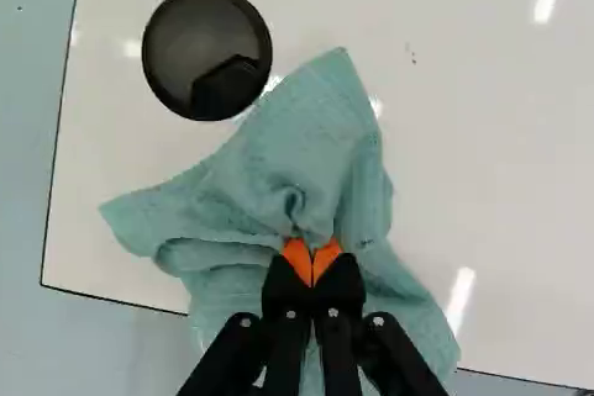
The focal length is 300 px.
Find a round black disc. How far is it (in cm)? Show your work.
Position in the image: (206, 41)
Opposite edges: (142, 53), (271, 53)
Size in the image = 271 − 142 = 129 px
Physical size ≈ 8.9 cm
Depth = focal length × physical size / size in the image = 300 × 8.9 / 129 = 20.7 cm
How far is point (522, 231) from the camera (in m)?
0.21
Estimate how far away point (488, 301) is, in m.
0.22
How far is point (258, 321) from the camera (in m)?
0.13
